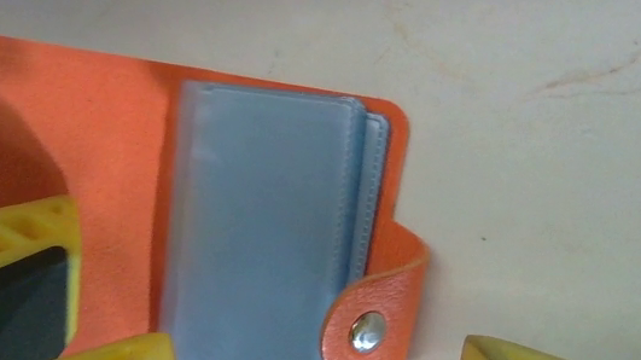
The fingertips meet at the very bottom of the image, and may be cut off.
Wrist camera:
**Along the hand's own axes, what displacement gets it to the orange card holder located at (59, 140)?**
Left 7.8 centimetres, up 2.1 centimetres, forward 6.4 centimetres

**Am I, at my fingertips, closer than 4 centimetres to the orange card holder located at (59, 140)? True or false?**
False

